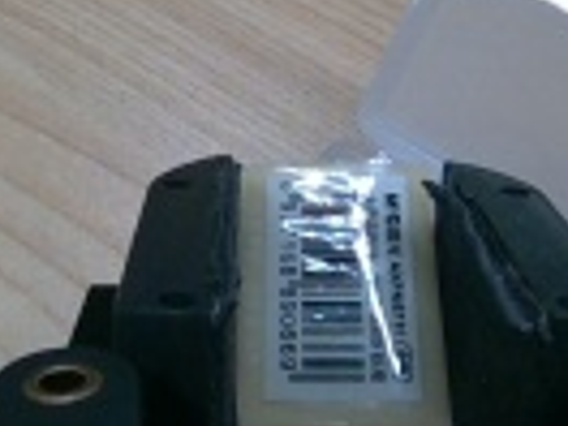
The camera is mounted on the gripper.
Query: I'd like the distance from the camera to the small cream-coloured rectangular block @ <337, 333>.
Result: roughly 0.10 m
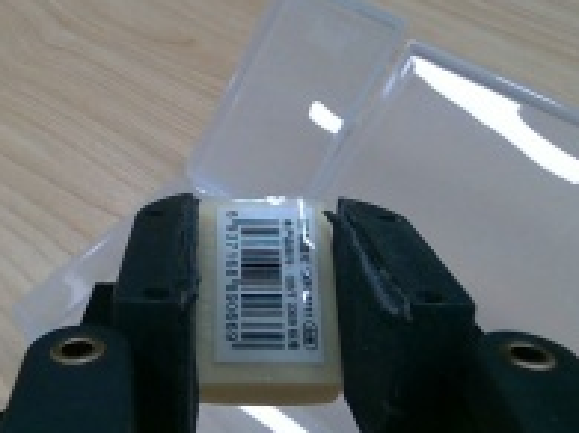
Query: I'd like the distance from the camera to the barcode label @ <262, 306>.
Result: roughly 0.10 m
